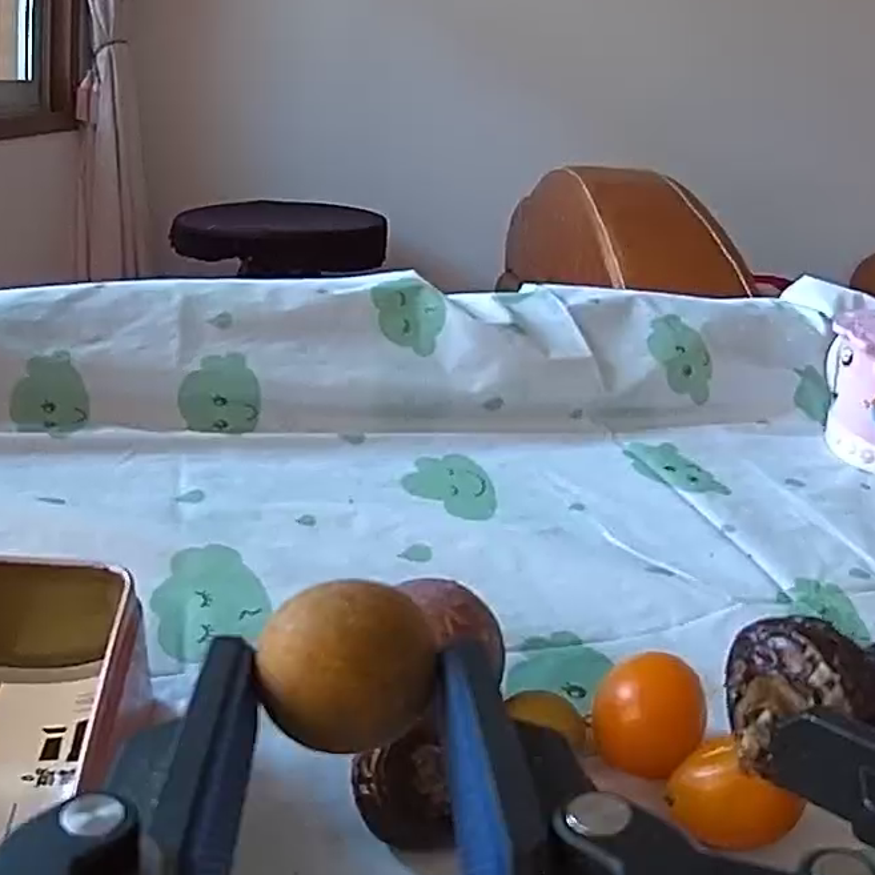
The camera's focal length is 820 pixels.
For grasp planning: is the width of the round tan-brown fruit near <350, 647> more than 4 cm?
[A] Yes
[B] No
B
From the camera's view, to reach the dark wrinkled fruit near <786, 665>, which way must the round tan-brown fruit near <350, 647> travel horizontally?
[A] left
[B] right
B
